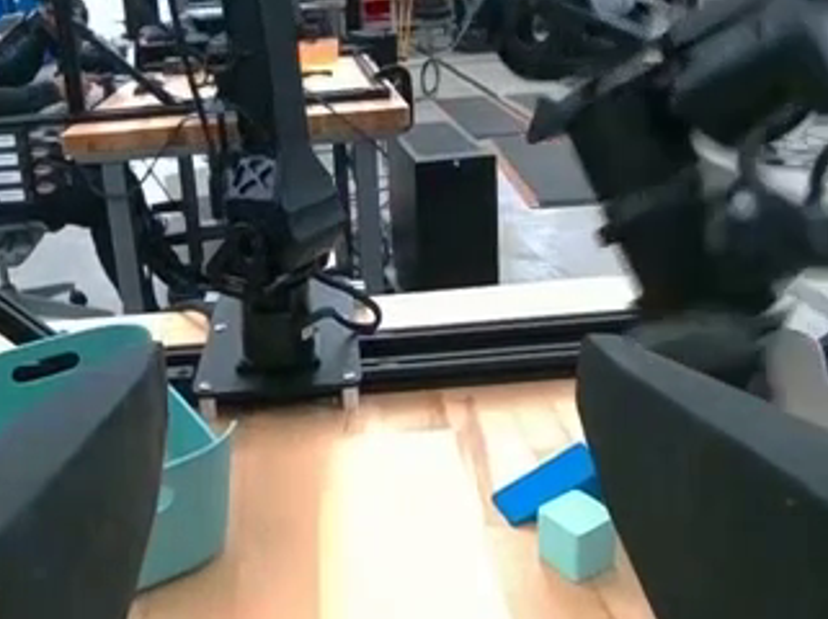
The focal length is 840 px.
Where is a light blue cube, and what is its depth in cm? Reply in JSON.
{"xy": [579, 535], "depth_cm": 42.2}
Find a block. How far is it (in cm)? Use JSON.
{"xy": [566, 473], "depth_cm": 49.2}
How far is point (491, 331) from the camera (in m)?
0.672
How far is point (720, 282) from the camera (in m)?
0.395
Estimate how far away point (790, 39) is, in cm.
35.7
